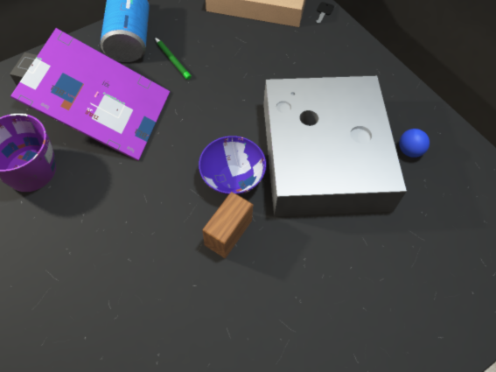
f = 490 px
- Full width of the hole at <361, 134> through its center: 3 cm
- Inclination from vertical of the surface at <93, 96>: 62°
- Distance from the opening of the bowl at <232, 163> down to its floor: 4 cm
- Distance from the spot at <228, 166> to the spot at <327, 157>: 15 cm
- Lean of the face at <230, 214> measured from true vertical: 90°
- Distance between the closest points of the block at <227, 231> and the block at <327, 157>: 3 cm
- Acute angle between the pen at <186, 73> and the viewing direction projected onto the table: 38°
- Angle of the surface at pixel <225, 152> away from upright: 40°
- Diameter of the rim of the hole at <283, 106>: 2 cm
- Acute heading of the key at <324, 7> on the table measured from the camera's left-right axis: 65°
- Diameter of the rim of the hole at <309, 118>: 3 cm
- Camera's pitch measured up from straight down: 28°
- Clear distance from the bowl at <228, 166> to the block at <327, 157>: 1 cm
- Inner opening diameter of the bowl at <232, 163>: 9 cm
